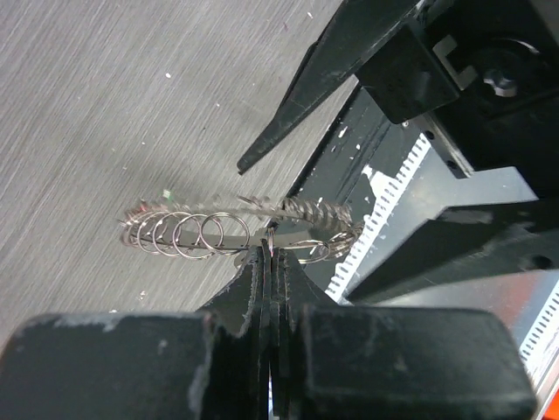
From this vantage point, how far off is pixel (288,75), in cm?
About 41.6 centimetres.

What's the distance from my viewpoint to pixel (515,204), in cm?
About 14.2 centimetres.

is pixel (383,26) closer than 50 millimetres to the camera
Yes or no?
No.

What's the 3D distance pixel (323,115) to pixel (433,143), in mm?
About 271 millimetres.

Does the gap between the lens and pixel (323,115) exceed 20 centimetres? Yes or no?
Yes.

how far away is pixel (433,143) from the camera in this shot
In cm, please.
About 17.7 centimetres.

